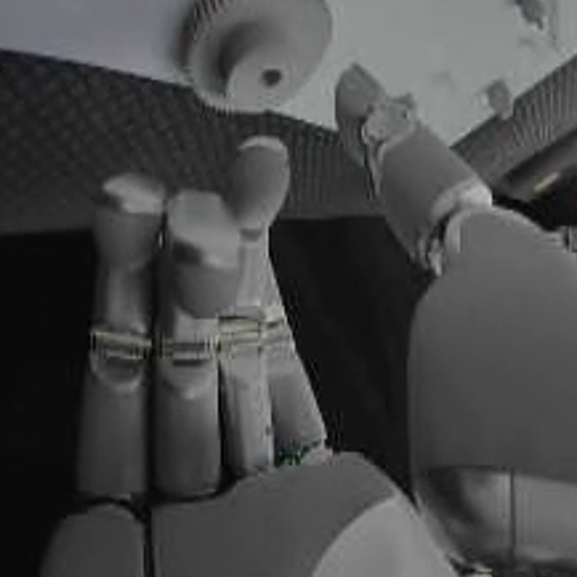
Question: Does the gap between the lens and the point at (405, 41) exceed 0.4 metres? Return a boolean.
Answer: false

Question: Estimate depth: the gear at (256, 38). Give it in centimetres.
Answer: Estimated at 11.1 centimetres.

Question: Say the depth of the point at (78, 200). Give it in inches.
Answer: Approximately 7.5 inches.

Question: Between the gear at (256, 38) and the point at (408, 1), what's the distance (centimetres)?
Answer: Approximately 8.3 centimetres.

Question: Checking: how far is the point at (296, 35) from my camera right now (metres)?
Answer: The point at (296, 35) sits about 0.119 metres away.

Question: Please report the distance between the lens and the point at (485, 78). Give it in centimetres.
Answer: 23.4 centimetres.

